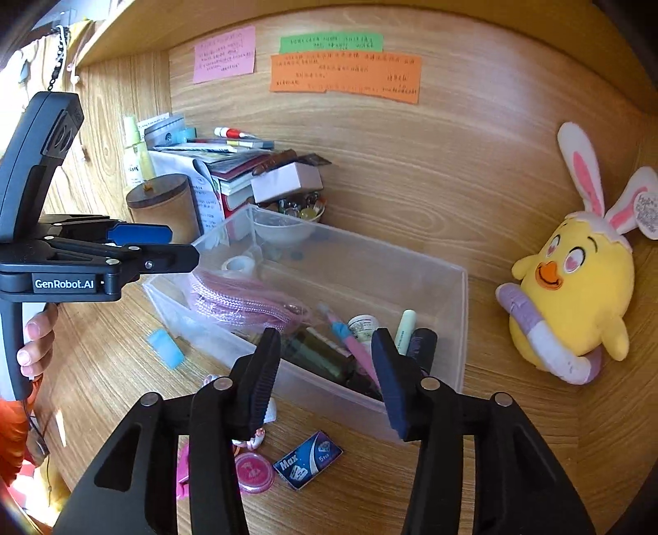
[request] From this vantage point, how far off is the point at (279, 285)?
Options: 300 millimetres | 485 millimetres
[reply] 300 millimetres
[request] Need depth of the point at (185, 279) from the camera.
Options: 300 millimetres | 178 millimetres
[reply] 178 millimetres
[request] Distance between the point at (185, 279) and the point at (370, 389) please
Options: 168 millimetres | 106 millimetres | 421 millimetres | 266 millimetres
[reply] 168 millimetres
